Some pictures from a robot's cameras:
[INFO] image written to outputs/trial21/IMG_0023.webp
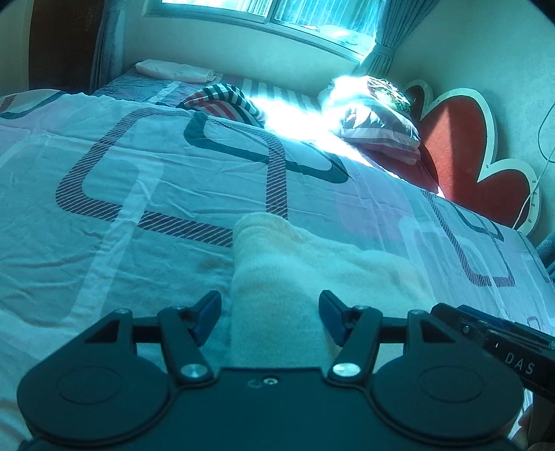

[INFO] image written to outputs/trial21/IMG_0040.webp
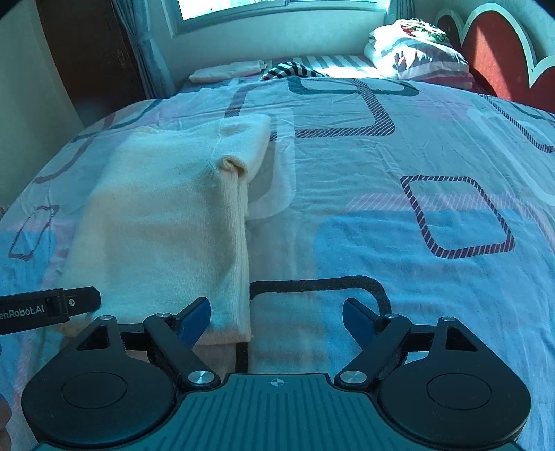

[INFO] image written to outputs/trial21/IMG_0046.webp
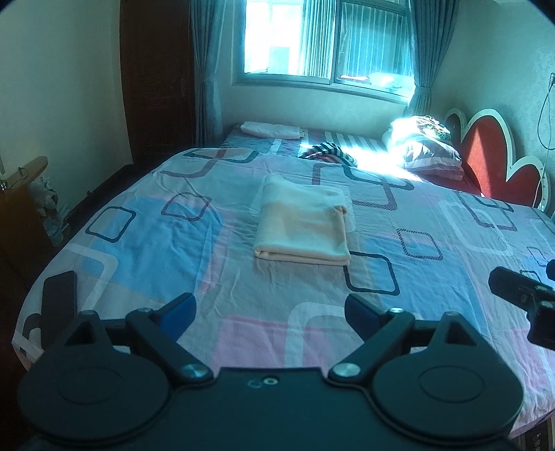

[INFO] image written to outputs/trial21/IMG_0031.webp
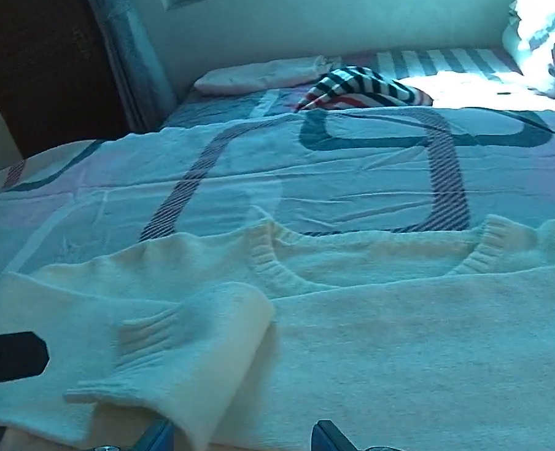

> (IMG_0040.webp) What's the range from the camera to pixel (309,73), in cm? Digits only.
81.8
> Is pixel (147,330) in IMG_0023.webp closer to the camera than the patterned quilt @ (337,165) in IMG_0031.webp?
yes
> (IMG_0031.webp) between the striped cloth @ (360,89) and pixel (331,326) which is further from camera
striped cloth @ (360,89)
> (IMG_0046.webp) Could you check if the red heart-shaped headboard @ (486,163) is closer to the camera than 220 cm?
yes
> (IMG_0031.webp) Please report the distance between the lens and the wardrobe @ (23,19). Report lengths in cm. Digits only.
195.6
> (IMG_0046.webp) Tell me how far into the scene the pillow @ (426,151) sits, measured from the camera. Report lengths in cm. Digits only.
150.1
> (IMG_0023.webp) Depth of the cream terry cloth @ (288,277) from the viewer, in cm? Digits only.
16.9
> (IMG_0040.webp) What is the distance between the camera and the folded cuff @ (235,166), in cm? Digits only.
20.3
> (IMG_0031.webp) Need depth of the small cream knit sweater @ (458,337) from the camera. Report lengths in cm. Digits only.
21.3
